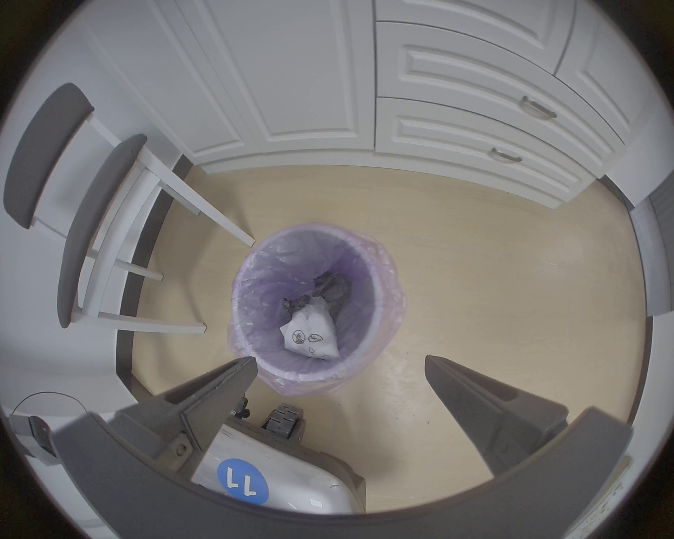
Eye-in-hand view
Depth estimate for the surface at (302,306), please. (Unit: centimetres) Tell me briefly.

From where the picture was taken, the surface at (302,306) is about 33.9cm away.

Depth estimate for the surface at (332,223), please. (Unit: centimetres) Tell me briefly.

From where the picture was taken, the surface at (332,223) is about 54.6cm away.

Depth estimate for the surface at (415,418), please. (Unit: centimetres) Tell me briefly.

From where the picture was taken, the surface at (415,418) is about 36.8cm away.

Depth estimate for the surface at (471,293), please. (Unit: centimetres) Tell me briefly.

From where the picture was taken, the surface at (471,293) is about 43.4cm away.

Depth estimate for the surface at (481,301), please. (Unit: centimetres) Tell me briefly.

From where the picture was taken, the surface at (481,301) is about 42.3cm away.

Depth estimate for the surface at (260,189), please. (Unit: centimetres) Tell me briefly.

From where the picture was taken, the surface at (260,189) is about 63.2cm away.

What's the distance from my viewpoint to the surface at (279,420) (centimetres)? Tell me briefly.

In camera coordinates, the surface at (279,420) has a depth of 31.4cm.

